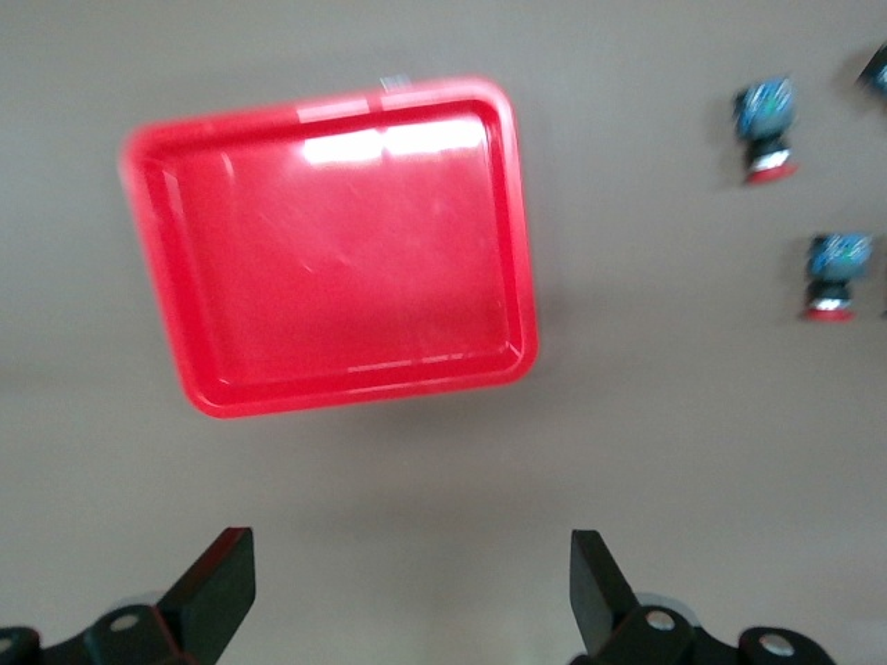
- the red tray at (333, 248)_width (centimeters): 33.1
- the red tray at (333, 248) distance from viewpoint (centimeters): 49.6
